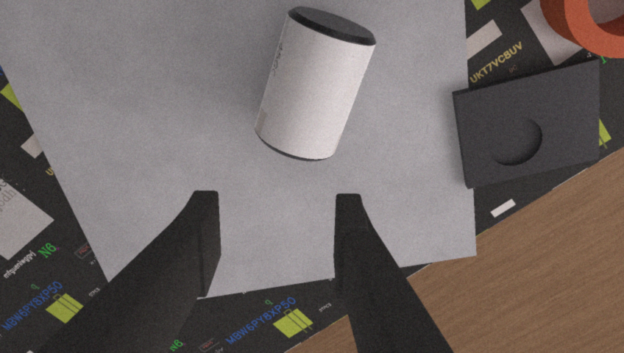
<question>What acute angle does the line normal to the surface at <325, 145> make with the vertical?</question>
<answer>38 deg</answer>
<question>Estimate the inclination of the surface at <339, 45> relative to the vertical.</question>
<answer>81 deg</answer>
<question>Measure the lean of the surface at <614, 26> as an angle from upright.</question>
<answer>0 deg</answer>
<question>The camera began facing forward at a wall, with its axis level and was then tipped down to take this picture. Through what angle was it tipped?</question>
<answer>62 deg</answer>
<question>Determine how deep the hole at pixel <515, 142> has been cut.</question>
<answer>0.6 centimeters</answer>
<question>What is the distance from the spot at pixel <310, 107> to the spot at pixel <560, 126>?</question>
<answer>24.8 centimeters</answer>
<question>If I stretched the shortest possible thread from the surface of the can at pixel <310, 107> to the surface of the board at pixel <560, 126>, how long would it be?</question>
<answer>9.4 centimeters</answer>
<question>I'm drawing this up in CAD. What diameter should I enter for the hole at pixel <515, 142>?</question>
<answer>5.1 centimeters</answer>
